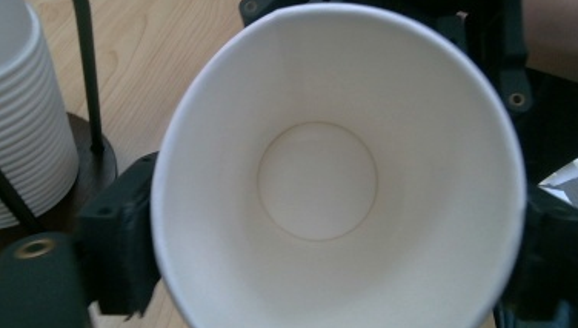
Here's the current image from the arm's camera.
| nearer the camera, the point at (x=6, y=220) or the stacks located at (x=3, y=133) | The stacks located at (x=3, y=133) |
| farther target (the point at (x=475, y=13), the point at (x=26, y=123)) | The point at (x=26, y=123) |
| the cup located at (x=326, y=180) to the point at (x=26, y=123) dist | 5.1 inches |
